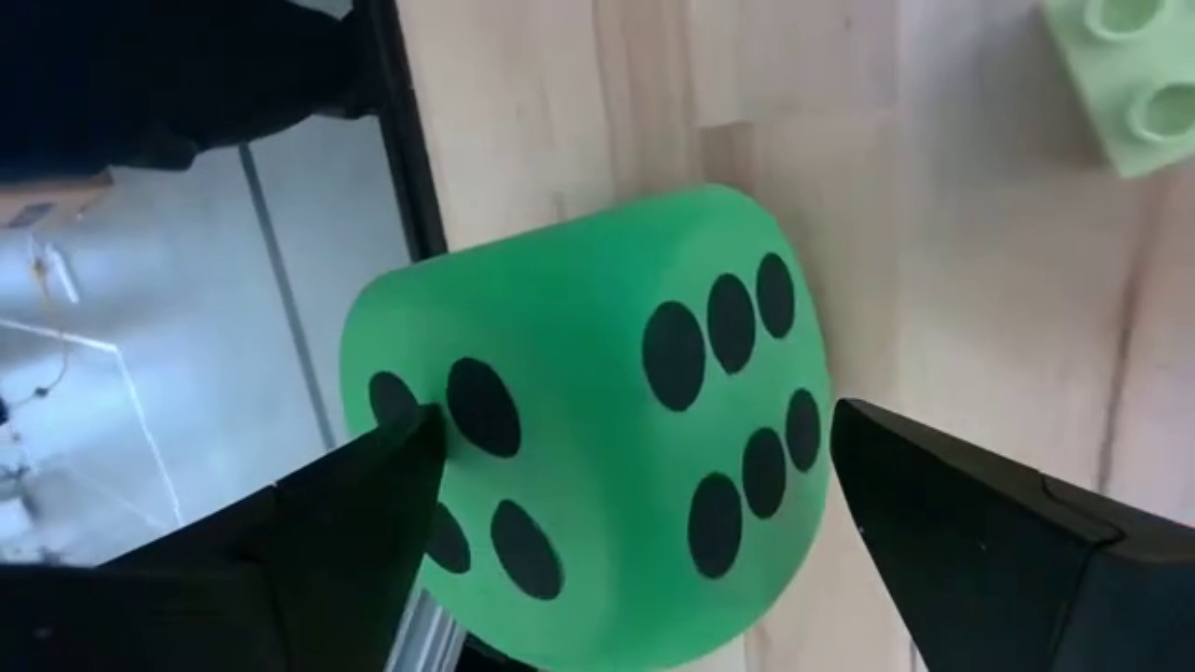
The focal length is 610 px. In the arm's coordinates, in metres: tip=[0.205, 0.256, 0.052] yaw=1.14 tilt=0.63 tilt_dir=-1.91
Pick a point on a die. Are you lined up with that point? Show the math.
Die: pixel (598, 374)
Where the gripper would land if lowered vertically: (655, 439)
Gap right in the picture ≈ -0.001 m
Gap up in the picture ≈ 0.019 m
Picture right, in the arm's axes = (cos(yaw), sin(yaw)) = (cos(1.14), sin(1.14)) = (0.418, 0.909)
Picture up, in the arm's axes = (-sin(yaw), cos(yaw)) = (-0.909, 0.418)
Move = gap right · picture right + gap up · picture up = -0.001 · (0.418, 0.909) + 0.019 · (-0.909, 0.418) = (-0.018, 0.007) m
New position = tip + move = (0.205, 0.256) + (-0.018, 0.007) = (0.187, 0.263) m
Length of the move = √((-0.018)² + 0.007²) = 0.019 m
Lined up (within 0.02 m)? 0.019 < 0.02, so yes
